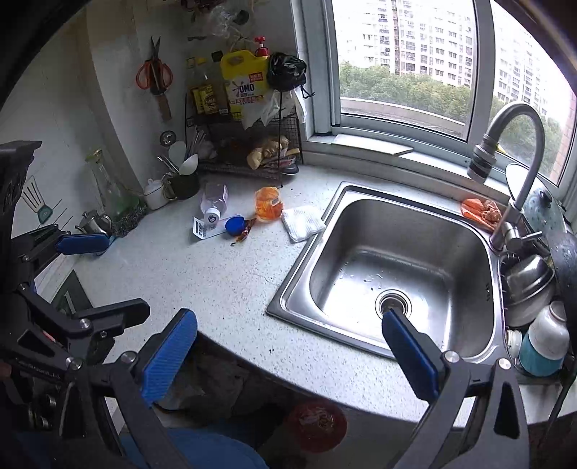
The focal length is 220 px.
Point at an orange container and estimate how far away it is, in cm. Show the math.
Pixel: (267, 197)
Edges: (266, 186), (271, 220)
Apparent size = √((271 - 266)² + (220 - 186)²) = 34 px
Real size ≈ 7.7 cm
Distance from the camera = focal length · real size / apparent size = 220 · 7.7 / 34 = 49.8 cm
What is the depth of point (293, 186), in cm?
58.1
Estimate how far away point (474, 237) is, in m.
0.406
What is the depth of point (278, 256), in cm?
42.2
